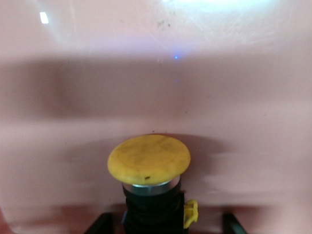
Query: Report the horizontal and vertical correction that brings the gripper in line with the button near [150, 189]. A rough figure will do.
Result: left: 5 millimeters / up: 42 millimeters
